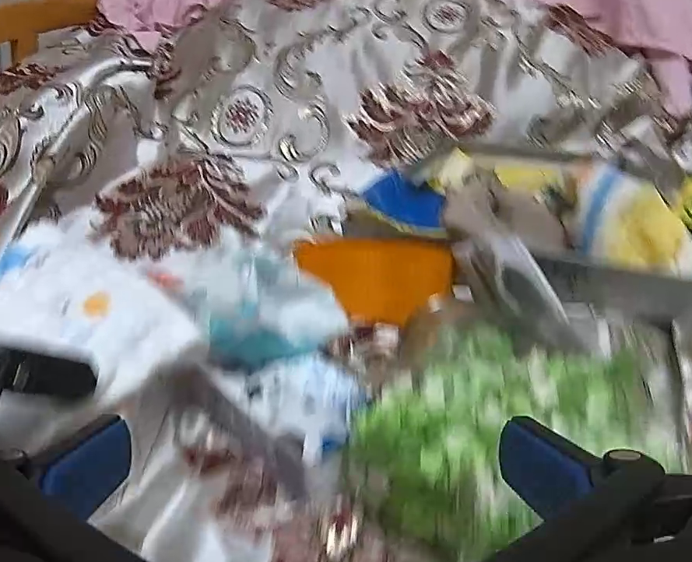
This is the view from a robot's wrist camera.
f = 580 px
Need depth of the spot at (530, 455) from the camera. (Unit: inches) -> approximately 4.5 inches
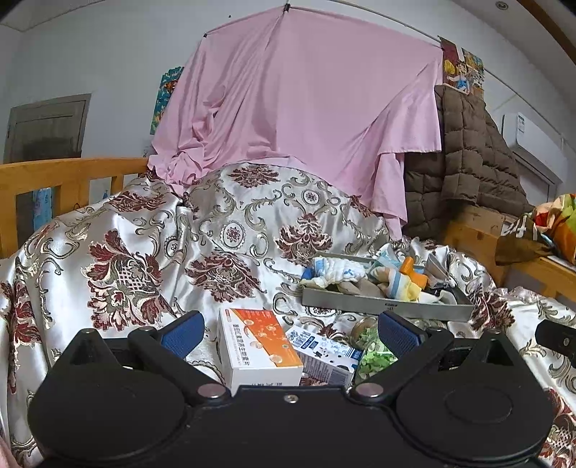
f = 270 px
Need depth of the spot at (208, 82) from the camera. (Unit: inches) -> approximately 41.8 inches
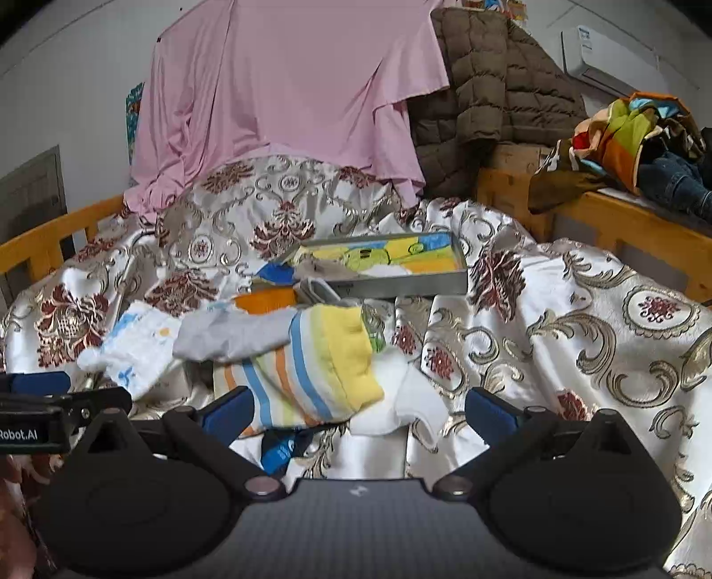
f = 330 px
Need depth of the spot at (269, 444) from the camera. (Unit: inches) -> approximately 11.1 inches
